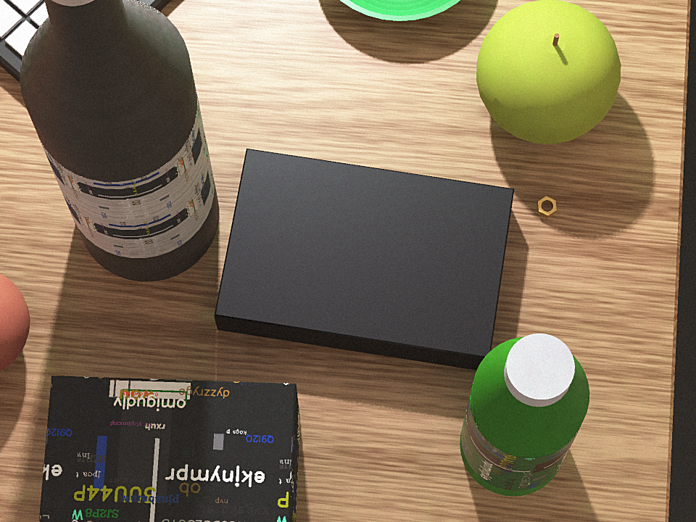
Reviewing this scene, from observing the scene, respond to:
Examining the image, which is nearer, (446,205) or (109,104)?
(109,104)

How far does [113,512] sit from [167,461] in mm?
35

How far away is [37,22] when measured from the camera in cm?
102.8

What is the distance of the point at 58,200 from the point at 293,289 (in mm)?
144

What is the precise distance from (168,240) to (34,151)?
0.396 feet

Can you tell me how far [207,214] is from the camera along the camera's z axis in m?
0.967

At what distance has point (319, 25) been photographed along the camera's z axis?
1045 mm

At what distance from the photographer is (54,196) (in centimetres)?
101.4

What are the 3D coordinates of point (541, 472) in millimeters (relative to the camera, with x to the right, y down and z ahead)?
(94, 103, 913)

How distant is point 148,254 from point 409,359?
5.81 inches

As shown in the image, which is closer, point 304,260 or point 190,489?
point 190,489

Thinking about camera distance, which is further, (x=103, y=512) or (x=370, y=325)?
(x=370, y=325)

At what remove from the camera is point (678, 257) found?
1.004m

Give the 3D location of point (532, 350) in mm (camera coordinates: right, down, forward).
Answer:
(81, 39, 826)

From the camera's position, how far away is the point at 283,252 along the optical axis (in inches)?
38.38

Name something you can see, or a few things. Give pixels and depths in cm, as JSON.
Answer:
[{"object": "bottle", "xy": [523, 414], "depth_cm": 84.2}, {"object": "nut", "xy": [549, 201], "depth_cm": 100.9}]

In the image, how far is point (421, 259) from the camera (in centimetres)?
97.3

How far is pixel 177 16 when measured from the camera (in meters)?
1.047
